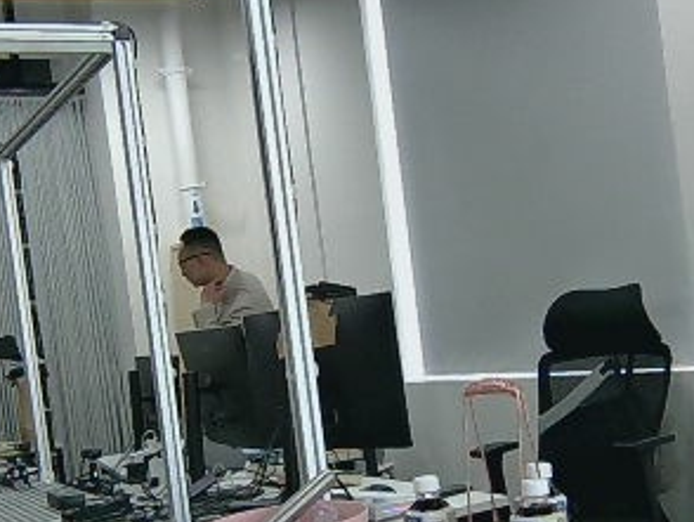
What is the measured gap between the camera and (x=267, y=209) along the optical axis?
1.433 m

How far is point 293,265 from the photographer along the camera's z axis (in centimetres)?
142.1

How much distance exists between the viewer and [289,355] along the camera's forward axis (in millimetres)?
1444

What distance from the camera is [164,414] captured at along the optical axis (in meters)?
1.972

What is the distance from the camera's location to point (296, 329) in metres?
1.426
